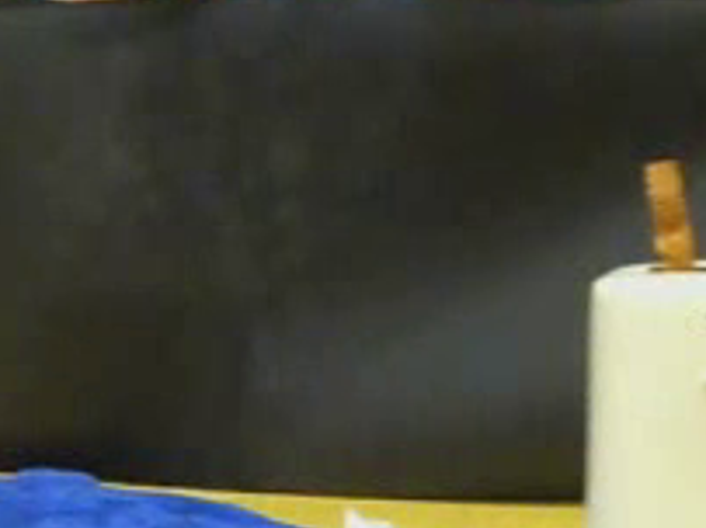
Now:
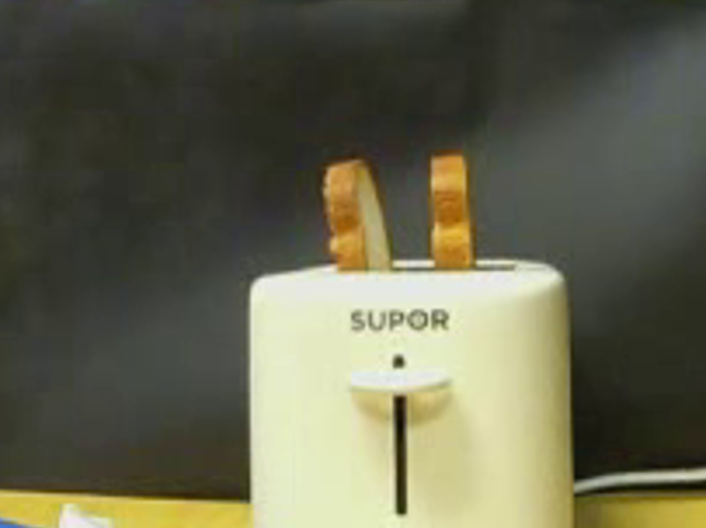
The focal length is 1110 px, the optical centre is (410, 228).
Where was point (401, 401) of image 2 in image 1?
out of view
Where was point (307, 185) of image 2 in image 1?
[618, 186]
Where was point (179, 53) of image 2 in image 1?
[463, 53]
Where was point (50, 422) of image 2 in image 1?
[326, 425]
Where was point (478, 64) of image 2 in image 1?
out of view
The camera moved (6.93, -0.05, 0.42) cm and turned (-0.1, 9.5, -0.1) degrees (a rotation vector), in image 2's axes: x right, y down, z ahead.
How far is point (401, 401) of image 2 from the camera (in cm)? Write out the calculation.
Match in image 1: out of view, so can't triangulate
Estimated depth: about 42.8 cm
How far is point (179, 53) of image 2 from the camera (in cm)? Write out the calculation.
Match in image 1: (463, 53)
Lens distortion: too large to triangulate
Estimated depth: about 68.9 cm
